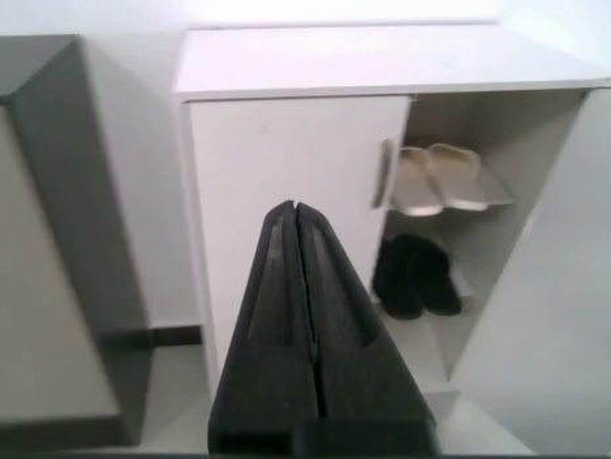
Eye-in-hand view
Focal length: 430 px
1. Please tell me whether the point at (143, 429) or the point at (41, 303) is farther from the camera.
I'd go with the point at (143, 429).
2. Please tell me whether the point at (91, 257) or the point at (519, 377) is farther from the camera.
I'd go with the point at (519, 377).
3. Please tell me whether the point at (237, 120) or the point at (461, 133) is farther from the camera.
I'd go with the point at (461, 133).
4. What is the depth value of the point at (146, 74)?
Approximately 68.1 centimetres.
5. Give an estimate of the distance between the point at (143, 429) and the point at (91, 257).
About 46.1 centimetres apart.
